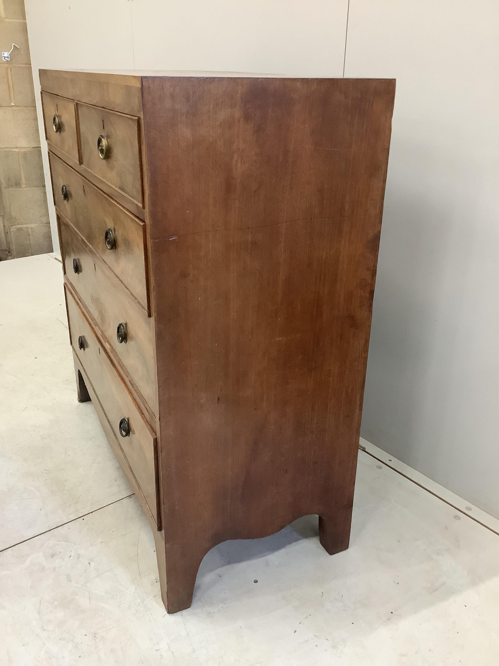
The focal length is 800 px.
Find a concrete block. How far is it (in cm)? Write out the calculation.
Position in the image: (27, 206)
Edges: (5, 190), (48, 218)
Apparent size = sqrt((48 - 5)^2 + (218 - 190)^2) = 51 px
True size: about 27.5 cm
Distance from the camera = focal length * true size / apparent size = 800 * 27.5 / 51 = 431.4 cm
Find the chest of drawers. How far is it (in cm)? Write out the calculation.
Position in the image: (219, 294)
Edges: (188, 605), (203, 78)
Apparent size = sqrt((203 - 188)^2 + (605 - 78)^2) = 527 px
True size: about 110.1 cm
Distance from the camera = focal length * true size / apparent size = 800 * 110.1 / 527 = 167.1 cm
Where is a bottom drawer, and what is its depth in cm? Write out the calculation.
Position in the image: (118, 407)
Edges: (66, 287), (160, 529)
Apparent size = sqrt((160 - 66)^2 + (529 - 287)^2) = 260 px
True size: about 63.4 cm
Distance from the camera = focal length * true size / apparent size = 800 * 63.4 / 260 = 195.1 cm
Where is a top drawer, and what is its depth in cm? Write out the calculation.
Position in the image: (112, 148)
Edges: (88, 104), (142, 206)
Apparent size = sqrt((142 - 88)^2 + (206 - 104)^2) = 115 px
True size: about 23.1 cm
Distance from the camera = focal length * true size / apparent size = 800 * 23.1 / 115 = 160.7 cm
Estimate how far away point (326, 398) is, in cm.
181.3
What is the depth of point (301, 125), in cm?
154.5
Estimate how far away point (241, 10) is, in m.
2.42
